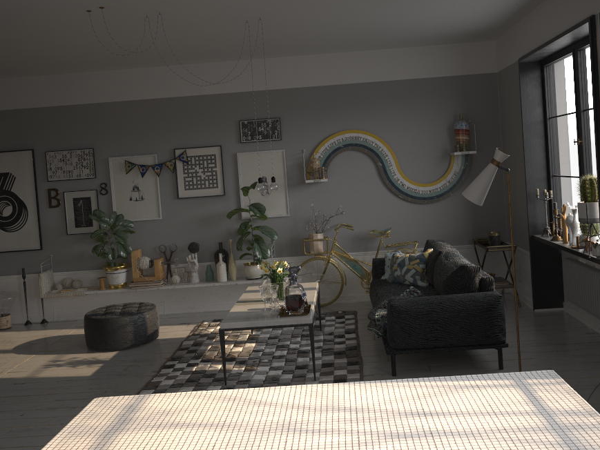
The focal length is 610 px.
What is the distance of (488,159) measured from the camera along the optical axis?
283 inches

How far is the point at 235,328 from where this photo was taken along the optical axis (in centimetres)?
478

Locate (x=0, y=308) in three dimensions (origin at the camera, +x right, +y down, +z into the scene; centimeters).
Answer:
(-350, 96, 733)

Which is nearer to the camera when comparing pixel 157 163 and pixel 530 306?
pixel 530 306

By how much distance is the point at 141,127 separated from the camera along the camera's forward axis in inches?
292

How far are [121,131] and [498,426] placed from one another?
6380 millimetres

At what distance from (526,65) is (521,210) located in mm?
1556

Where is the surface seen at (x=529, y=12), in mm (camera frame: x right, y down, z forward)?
(2202, -2045, 5689)

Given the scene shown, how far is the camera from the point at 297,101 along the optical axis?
7257 mm

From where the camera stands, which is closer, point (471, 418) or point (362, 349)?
point (471, 418)

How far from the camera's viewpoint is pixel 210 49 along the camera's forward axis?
6488 millimetres

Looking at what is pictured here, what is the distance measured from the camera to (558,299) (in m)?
6.31

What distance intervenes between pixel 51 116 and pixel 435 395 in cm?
656

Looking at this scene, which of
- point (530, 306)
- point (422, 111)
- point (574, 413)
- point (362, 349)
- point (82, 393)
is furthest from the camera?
point (422, 111)

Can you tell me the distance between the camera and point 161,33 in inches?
221

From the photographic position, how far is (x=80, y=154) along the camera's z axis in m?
7.47

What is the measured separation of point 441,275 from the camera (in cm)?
523

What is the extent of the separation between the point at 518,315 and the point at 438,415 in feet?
14.7

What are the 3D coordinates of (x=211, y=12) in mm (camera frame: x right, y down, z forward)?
(-734, -1762, 5000)

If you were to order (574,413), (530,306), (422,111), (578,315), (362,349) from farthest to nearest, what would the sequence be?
(422,111) → (530,306) → (578,315) → (362,349) → (574,413)

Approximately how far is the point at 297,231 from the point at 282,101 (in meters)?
1.57

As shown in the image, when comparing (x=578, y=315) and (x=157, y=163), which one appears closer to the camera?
(x=578, y=315)

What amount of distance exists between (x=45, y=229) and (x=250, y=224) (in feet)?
8.31
